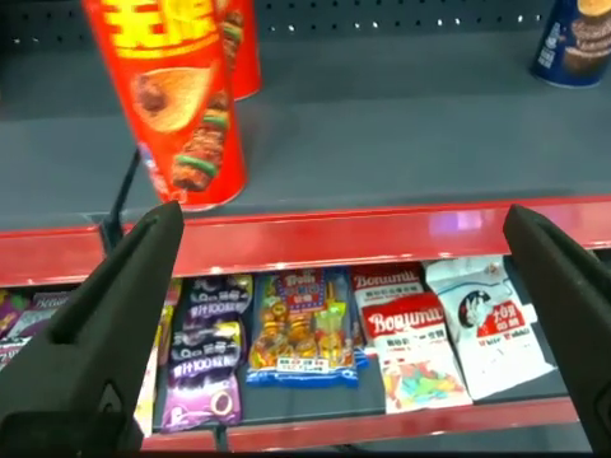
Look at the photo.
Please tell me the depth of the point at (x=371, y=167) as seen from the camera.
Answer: 12.1 inches
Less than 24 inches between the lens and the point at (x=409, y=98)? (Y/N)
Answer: Y
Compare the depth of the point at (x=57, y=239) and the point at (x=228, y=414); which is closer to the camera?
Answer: The point at (x=57, y=239)
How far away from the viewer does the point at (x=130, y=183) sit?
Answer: 12.4 inches
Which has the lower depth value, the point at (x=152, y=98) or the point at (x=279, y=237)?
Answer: The point at (x=152, y=98)
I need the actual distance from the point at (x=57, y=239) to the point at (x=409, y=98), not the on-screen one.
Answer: 12.0 inches
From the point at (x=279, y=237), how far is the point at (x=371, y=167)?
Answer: 3.4 inches
